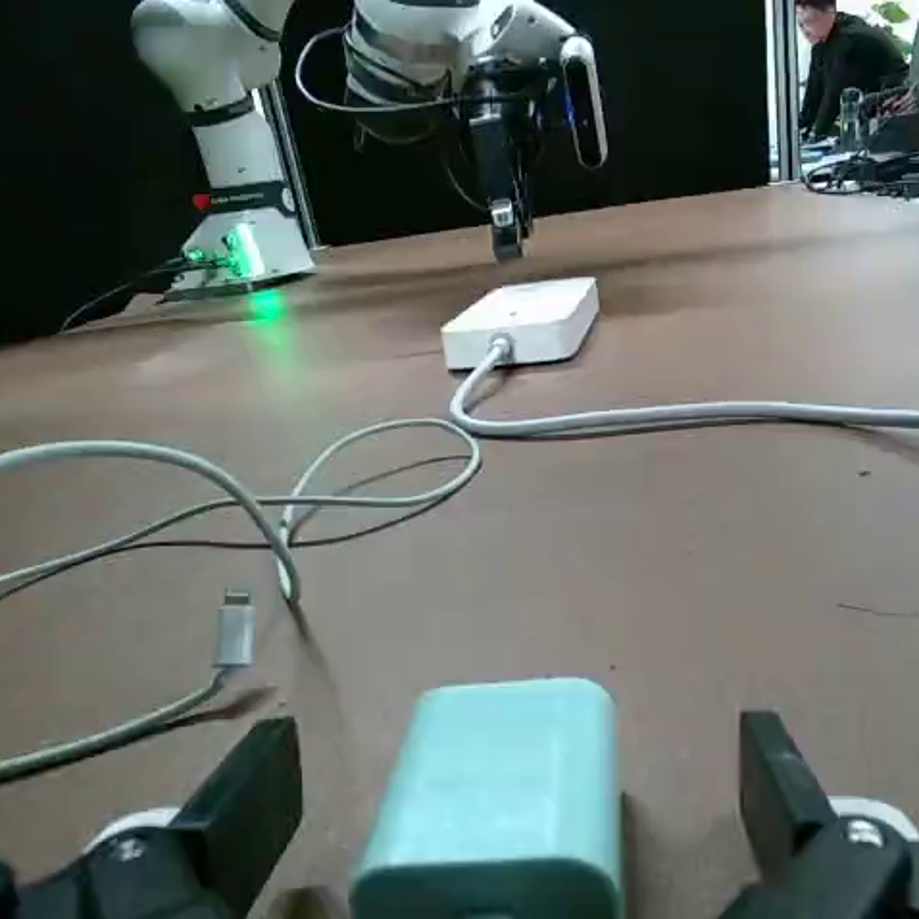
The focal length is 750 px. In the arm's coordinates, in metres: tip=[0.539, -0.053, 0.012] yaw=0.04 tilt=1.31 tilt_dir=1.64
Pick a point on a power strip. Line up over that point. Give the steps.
Power strip: pixel (548, 318)
Spot straight below the gripper: (525, 721)
Offset right in the image ~ 0.000 m
Offset up in the image ~ 0.353 m
Image right, in the arm's axes = (cos(yaw), sin(yaw)) = (cos(0.04), sin(0.04)) = (0.999, 0.040)
Image up, in the arm's axes = (-sin(yaw), cos(yaw)) = (-0.040, 0.999)
Move = offset right * image right + offset up * image up = 0.000 * (0.999, 0.040) + 0.353 * (-0.040, 0.999) = (-0.014, 0.353) m
Goal = tip + move = (0.539, -0.053) + (-0.014, 0.353) = (0.525, 0.300) m
Length of the move = sqrt((-0.014)**2 + 0.353**2) = 0.353 m
Lined up to begin with (within 0.02 m)? 0.353 >= 0.02, so no
